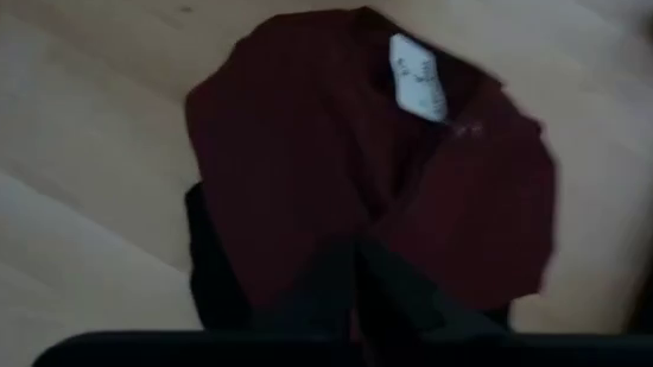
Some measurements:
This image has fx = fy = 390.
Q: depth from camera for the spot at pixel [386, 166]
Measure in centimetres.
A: Around 20.8 centimetres
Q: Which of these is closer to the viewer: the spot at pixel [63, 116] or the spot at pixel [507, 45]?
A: The spot at pixel [63, 116]
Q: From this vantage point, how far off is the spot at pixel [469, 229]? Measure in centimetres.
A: Around 21.9 centimetres
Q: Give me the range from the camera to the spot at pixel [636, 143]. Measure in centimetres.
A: Around 28.2 centimetres
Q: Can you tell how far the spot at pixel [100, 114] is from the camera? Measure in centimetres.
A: Around 22.9 centimetres
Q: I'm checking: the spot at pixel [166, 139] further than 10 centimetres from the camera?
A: Yep
